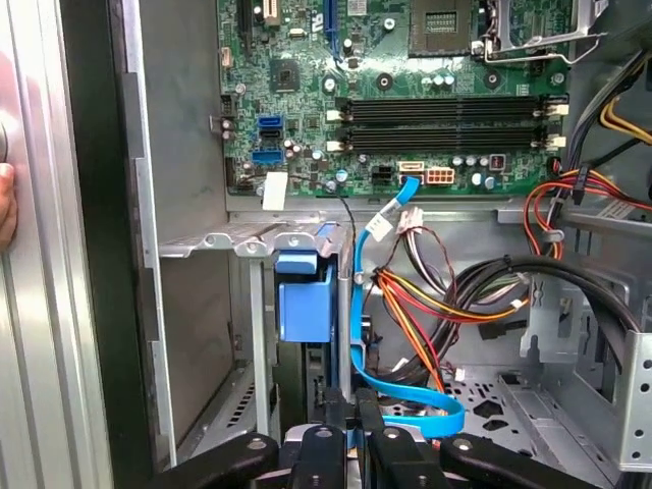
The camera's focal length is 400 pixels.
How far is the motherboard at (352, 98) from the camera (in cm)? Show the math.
True size ≈ 23.8 cm
Edge pixels: (221, 98), (566, 98)
Size in pixels = 566 − 221 = 345 px
Depth = focal length × true size / size in pixels = 400 × 23.8 / 345 = 27.6 cm
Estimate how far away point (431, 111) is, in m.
0.28
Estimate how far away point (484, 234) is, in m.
0.31
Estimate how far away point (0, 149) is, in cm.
33.3
